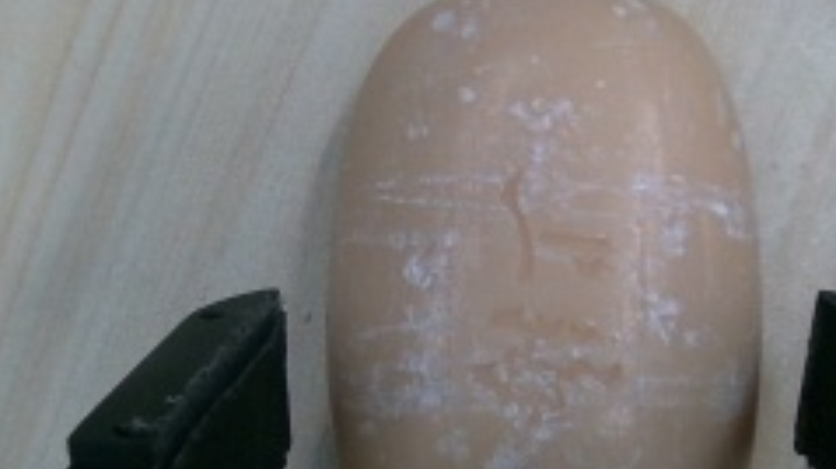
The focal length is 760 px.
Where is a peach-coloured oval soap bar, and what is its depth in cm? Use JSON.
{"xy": [543, 306], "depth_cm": 9.4}
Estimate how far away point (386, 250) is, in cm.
9.8
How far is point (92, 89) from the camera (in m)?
0.126
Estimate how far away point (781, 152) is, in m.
0.122
